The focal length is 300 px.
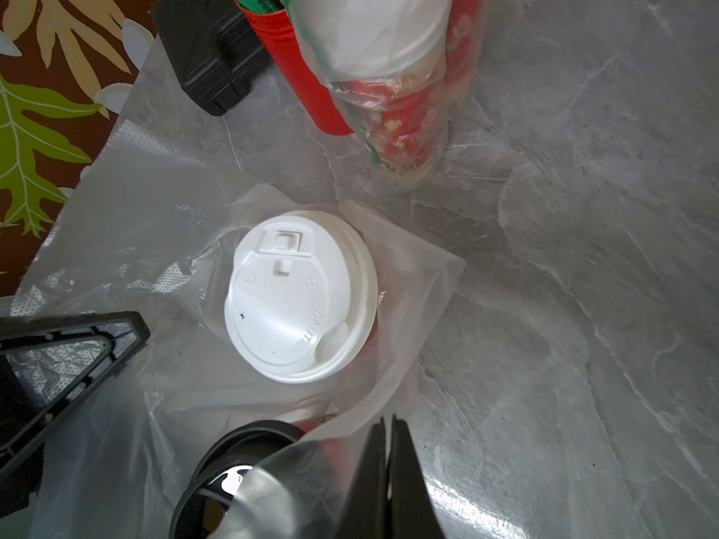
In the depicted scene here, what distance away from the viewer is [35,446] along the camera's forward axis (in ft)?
0.47

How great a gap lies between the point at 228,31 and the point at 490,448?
56.3 cm

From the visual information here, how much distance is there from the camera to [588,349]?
0.26m

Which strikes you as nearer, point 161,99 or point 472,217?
point 472,217

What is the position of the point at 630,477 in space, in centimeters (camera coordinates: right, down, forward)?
(22.4, 16.1, 23.6)

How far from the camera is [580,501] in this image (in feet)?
0.80

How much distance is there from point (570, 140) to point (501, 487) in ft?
1.07

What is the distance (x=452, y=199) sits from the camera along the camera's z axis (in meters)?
0.33

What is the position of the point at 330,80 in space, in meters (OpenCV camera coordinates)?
(-0.019, -0.120, 0.208)

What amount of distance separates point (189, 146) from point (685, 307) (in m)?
0.63

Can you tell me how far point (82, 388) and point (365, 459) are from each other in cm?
15.4

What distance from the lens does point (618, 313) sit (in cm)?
26.1

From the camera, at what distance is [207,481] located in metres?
0.16

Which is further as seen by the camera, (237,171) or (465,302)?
(237,171)

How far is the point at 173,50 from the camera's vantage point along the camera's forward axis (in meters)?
0.43

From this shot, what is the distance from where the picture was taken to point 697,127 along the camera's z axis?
0.888 ft

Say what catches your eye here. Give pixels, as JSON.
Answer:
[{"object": "thin clear plastic carrier bag", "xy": [420, 284]}]

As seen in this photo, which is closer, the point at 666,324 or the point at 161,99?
the point at 666,324
